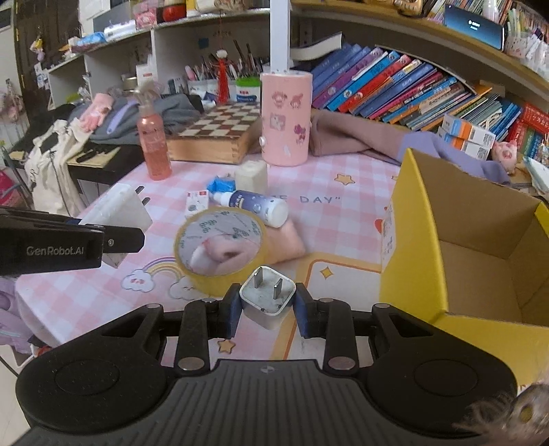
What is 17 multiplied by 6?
102
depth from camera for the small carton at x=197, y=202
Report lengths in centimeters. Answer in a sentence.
The range from the camera to the small carton at x=197, y=202 is 34.3 centimetres.
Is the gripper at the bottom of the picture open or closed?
It looks closed or nearly closed, with a small white object between its fingers.
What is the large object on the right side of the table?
It is an open yellow box or bin.
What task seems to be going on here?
Picking up tabletop items, perhaps to tidy them
